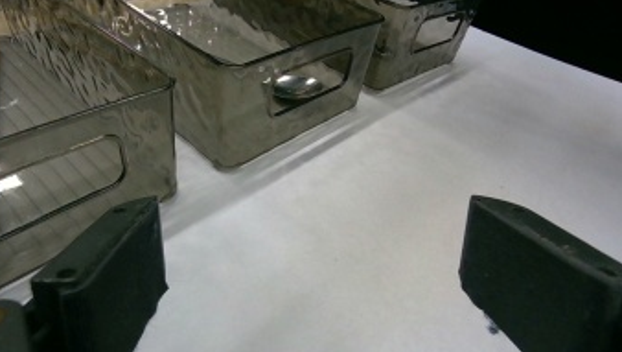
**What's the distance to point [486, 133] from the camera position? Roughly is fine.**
Somewhere near 36 centimeters.

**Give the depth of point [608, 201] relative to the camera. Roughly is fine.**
Maybe 31 centimeters.

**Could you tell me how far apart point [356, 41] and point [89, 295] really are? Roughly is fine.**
It comes to 26 centimeters.

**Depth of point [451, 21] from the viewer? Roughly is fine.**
Roughly 39 centimeters.

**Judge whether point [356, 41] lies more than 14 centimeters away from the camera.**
yes

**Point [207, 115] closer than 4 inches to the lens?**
no

